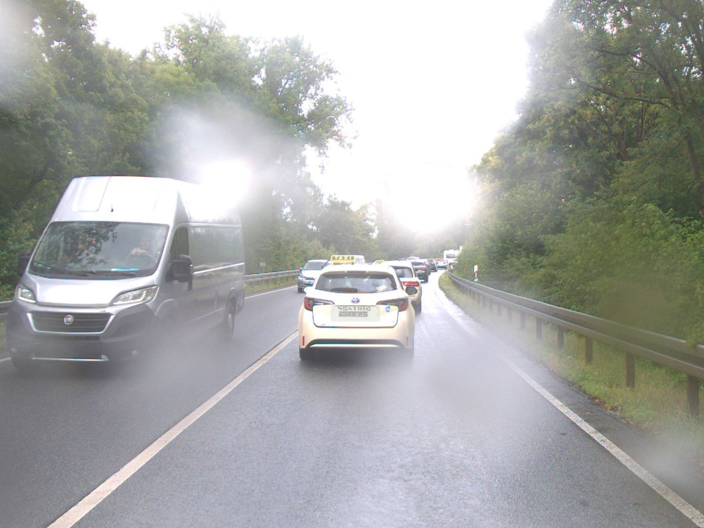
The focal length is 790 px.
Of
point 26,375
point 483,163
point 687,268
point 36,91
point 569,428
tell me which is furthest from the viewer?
point 483,163

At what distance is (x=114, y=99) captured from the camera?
25.0 m

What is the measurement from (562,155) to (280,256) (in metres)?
32.6

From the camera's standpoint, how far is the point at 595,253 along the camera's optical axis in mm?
19053

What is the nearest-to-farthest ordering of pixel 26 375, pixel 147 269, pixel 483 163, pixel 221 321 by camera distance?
pixel 26 375
pixel 147 269
pixel 221 321
pixel 483 163

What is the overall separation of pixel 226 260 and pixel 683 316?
7.80 metres

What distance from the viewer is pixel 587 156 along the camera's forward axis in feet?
95.1

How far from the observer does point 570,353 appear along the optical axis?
1261 centimetres

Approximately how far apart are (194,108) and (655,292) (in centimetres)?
2873

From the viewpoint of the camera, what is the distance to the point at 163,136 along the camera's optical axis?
1344 inches

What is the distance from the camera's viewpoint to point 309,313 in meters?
11.2

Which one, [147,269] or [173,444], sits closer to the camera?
[173,444]

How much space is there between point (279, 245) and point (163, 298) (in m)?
51.3

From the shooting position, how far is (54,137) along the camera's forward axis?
20243mm

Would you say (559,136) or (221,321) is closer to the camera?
(221,321)

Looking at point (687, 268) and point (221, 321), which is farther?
point (221, 321)

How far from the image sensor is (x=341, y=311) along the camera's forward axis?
11176 mm

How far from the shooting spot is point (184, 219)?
40.3 ft

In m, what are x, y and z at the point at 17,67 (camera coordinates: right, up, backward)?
(-7.63, 4.28, -18.37)

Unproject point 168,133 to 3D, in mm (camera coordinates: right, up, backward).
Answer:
(-7810, 5302, -33914)

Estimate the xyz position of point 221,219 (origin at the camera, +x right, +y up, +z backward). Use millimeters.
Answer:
(-2335, 754, -14174)

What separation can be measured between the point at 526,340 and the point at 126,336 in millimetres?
6747

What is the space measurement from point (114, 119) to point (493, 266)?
14.7m
